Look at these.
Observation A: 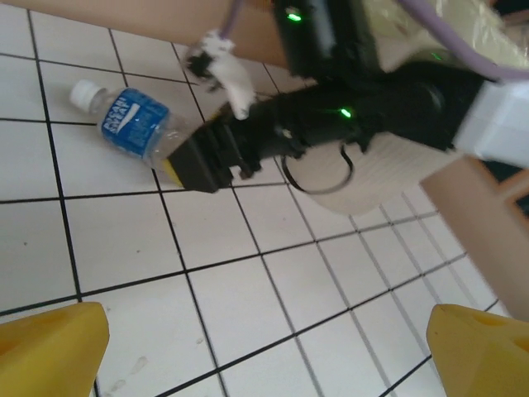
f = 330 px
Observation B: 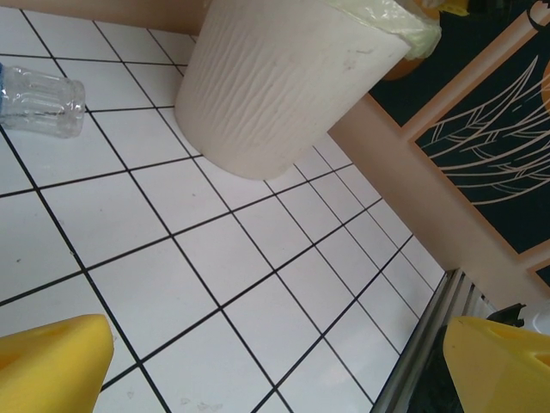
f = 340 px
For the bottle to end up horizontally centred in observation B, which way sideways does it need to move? right
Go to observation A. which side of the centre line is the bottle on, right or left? left
